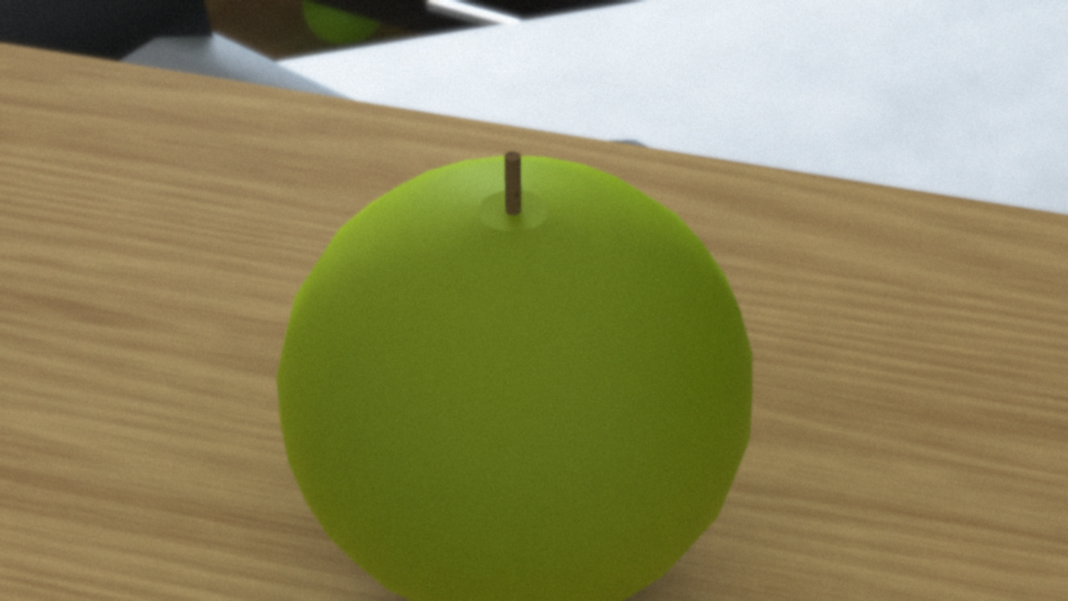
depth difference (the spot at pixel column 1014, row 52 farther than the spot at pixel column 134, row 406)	949 mm
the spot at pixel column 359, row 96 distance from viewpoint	1435 mm
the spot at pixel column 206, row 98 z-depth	594 mm
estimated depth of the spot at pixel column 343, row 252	447 mm
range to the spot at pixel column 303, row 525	489 mm
